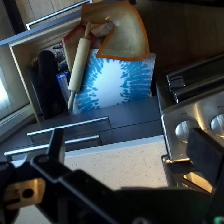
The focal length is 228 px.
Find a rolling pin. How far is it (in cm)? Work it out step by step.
Location: (79, 63)
Endpoints: (68, 111), (89, 22)
Size in pixels = √((89 − 68)² + (111 − 22)²) = 91 px
Actual size ≈ 46.9 cm
Depth = focal length × actual size ÷ size in pixels = 228 × 46.9 ÷ 91 = 117.5 cm
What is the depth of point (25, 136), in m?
1.037
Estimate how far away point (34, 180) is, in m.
0.112
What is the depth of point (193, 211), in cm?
8.4
